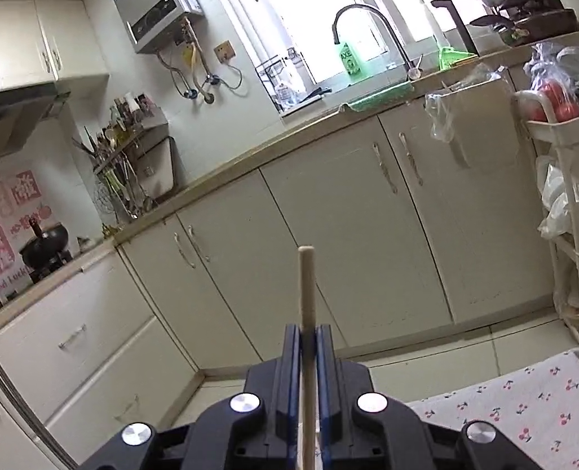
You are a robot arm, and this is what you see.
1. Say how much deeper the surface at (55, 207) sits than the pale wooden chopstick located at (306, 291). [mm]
1473 millimeters.
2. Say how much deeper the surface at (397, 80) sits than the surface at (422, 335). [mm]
178 millimeters.
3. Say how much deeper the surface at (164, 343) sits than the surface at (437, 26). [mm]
239 millimeters.
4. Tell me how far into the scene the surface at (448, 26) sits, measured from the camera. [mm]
1129 millimeters.
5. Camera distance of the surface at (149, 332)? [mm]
1334 millimeters.
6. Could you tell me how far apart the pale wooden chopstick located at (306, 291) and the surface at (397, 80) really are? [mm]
1319 millimeters.
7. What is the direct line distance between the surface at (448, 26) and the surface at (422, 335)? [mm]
1215 millimeters.
